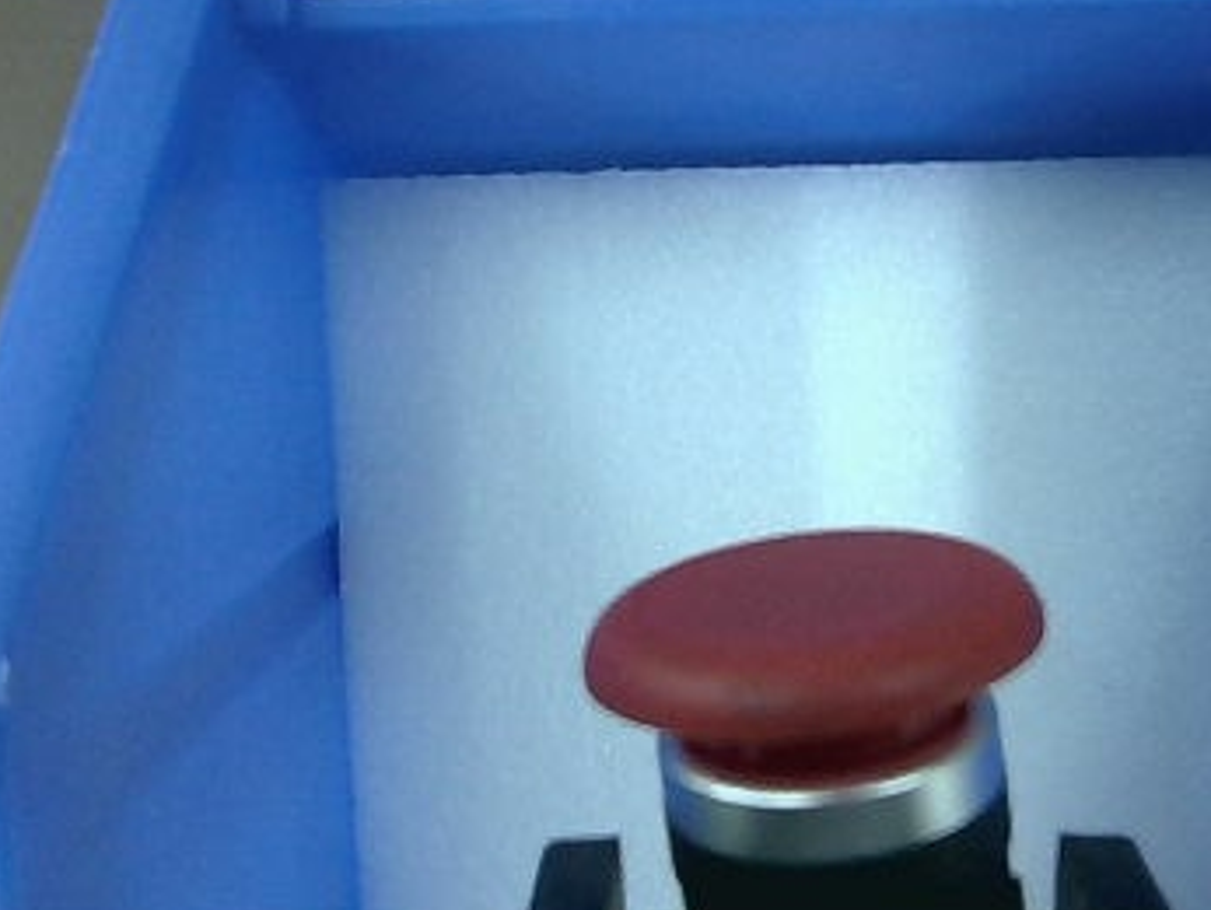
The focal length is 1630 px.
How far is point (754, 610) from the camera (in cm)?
14.6
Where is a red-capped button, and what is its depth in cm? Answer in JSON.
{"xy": [799, 659], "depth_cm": 13.7}
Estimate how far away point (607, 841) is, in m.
0.154
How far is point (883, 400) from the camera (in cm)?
25.1
